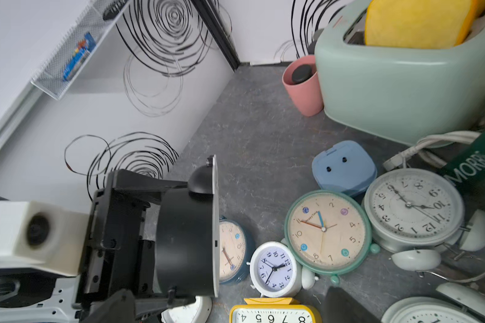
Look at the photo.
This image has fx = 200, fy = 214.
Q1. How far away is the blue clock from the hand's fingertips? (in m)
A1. approx 0.336 m

